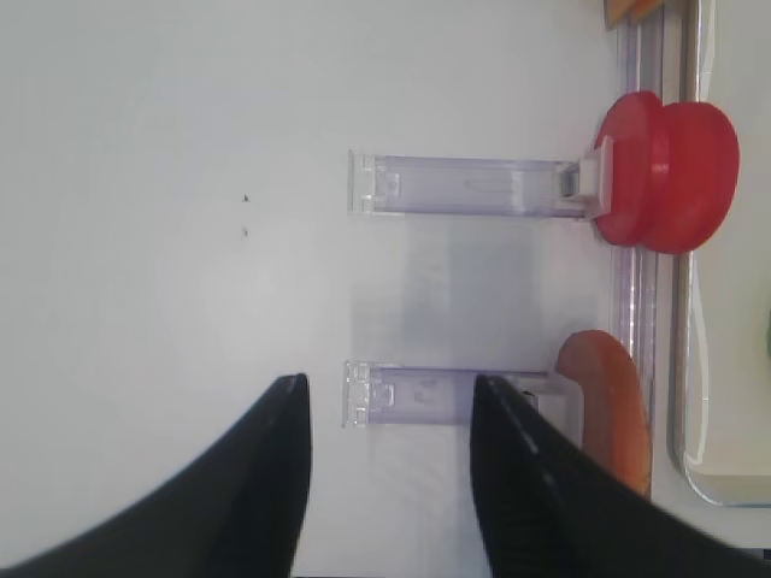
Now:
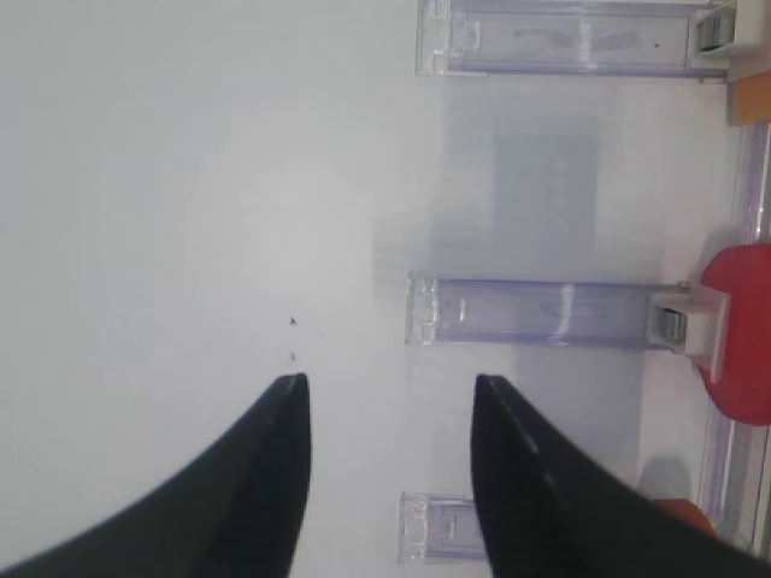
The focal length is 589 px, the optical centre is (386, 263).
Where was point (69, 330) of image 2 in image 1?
[35, 206]
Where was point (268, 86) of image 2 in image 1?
out of view
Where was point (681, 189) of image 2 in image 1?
[574, 83]
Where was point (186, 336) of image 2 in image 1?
[146, 212]
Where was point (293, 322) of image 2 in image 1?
[246, 198]
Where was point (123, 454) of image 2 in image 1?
[79, 327]
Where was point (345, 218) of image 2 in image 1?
[294, 106]
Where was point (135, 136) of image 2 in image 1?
[110, 32]
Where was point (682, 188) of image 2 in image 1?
[575, 82]
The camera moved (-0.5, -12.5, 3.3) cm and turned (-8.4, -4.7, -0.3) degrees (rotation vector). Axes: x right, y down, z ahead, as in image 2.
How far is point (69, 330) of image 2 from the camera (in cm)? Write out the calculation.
Match in image 1: (35, 206)
Lens distortion: small
With the camera's turn undone = (35, 206) rotated by (8.4, 4.7, 0.3) degrees = (90, 120)
Parallax in y = 120 - 330 = -210 px
Pixels from centre = 120 - 263 = -143 px
Depth = (focal length * move down - pixels from centre * move ahead) / parallax = (589 * (-12.5) - (-143) * 3.3) / (-210) = (-7362.5 - (-471.9)) / (-210) = -6890.6 / (-210) = 32.8 cm
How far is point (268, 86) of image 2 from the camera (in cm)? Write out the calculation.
Match in image 1: out of view, so can't triangulate
Estimated depth: about 30.7 cm
